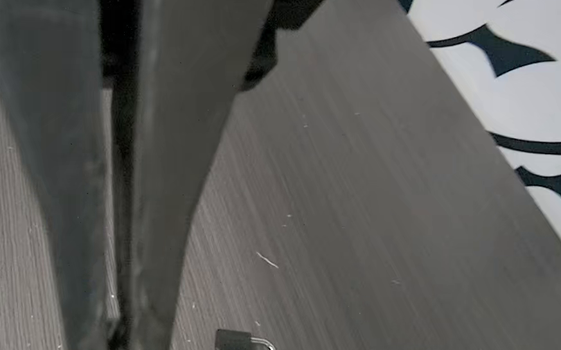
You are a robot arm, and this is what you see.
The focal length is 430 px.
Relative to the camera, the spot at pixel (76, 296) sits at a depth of 6.3 centimeters.
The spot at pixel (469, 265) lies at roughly 50.8 centimeters from the camera.
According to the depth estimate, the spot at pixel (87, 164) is 6.1 centimeters from the camera.
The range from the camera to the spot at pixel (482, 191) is 58.1 centimeters.
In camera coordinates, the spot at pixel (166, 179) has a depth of 6.7 centimeters.
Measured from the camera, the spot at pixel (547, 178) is 61.6 centimeters away.
